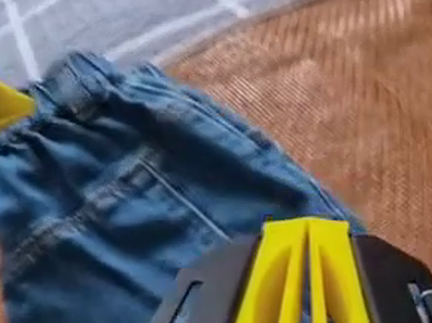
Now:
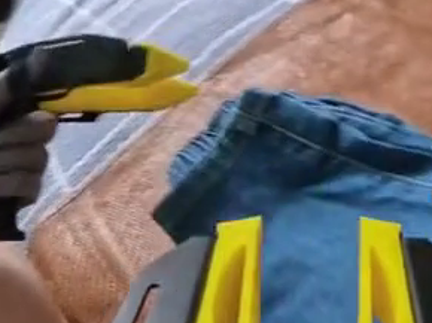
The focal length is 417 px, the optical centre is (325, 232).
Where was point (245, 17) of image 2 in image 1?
[165, 19]
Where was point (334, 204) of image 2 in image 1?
out of view
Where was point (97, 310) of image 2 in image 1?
out of view
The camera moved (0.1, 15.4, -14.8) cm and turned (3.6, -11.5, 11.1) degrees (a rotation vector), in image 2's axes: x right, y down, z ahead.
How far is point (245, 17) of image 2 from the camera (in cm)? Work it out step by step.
Match in image 1: (165, 19)
Lens distortion: too large to triangulate
Estimated depth ≈ 56.1 cm
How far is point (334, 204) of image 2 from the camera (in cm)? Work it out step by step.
Match in image 1: out of view, so can't triangulate
Estimated depth ≈ 31.8 cm
